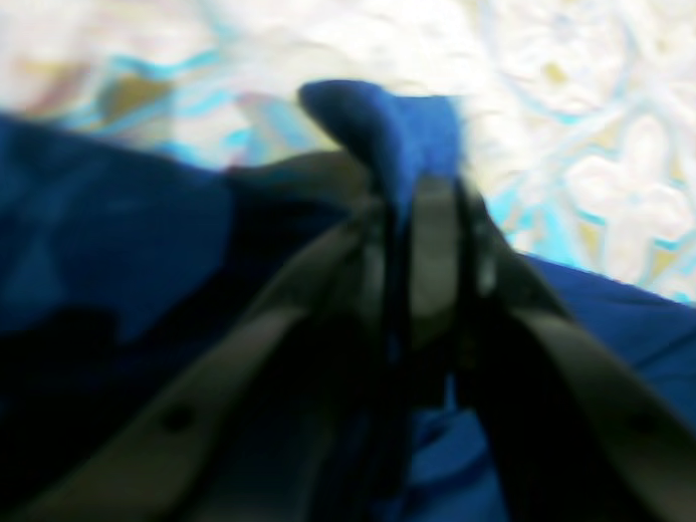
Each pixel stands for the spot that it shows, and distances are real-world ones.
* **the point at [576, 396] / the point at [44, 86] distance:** 183 mm
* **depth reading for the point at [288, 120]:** 203 mm
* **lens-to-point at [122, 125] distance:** 188 mm
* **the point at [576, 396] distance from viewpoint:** 65 mm
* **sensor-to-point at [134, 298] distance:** 176 mm
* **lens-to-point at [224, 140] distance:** 197 mm
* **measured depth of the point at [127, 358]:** 176 mm
